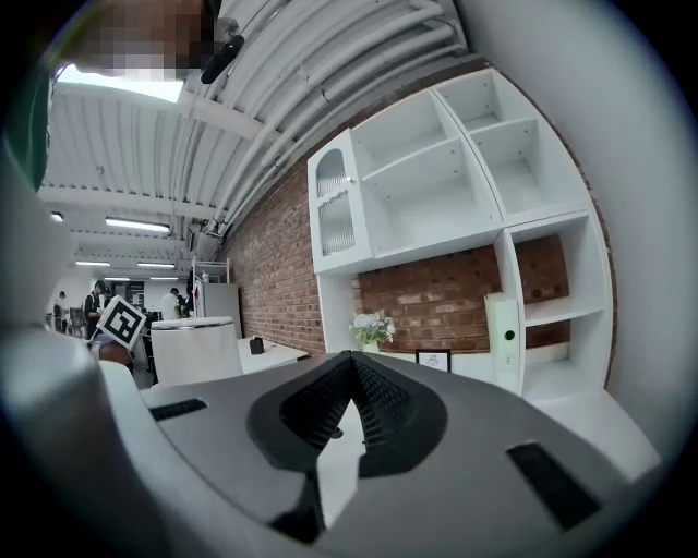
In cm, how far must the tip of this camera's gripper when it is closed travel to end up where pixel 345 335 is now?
75.3

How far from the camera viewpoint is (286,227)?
1542 mm

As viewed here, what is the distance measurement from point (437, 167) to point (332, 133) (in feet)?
3.990

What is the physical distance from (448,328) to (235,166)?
289.4 centimetres

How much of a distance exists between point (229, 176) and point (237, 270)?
1527 millimetres

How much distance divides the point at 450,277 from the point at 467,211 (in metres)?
0.298

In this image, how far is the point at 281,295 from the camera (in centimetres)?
152.7

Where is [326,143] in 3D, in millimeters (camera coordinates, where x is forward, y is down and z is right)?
(1282, -1167, -224)

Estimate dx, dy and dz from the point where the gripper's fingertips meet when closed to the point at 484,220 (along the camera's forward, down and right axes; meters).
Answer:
(0.383, -0.234, 0.494)

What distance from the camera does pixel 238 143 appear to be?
144.3cm

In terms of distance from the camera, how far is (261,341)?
4.121ft

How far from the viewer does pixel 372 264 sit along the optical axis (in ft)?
2.271

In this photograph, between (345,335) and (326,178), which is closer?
(326,178)

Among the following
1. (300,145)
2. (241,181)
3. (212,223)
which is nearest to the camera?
(300,145)

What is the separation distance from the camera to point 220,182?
1.976m

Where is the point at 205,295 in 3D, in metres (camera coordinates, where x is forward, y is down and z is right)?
(1.834, 0.355, -2.018)

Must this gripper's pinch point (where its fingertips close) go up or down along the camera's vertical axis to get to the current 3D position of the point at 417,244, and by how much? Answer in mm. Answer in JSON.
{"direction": "up", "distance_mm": 133}

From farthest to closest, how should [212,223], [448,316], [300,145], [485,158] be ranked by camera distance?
[212,223] > [300,145] > [448,316] > [485,158]

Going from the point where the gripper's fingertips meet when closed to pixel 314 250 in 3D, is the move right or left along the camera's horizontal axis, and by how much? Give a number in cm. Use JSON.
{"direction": "left", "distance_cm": 16.1}

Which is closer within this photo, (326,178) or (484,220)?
(484,220)

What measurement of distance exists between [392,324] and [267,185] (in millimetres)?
2233

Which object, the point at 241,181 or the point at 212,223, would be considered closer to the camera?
the point at 241,181

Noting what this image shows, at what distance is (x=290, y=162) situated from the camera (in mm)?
1608

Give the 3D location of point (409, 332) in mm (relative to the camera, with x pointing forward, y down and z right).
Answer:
(790, 322, 300)

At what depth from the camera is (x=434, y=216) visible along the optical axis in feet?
2.216

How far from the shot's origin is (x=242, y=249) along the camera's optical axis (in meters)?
2.357

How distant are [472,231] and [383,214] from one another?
417 mm
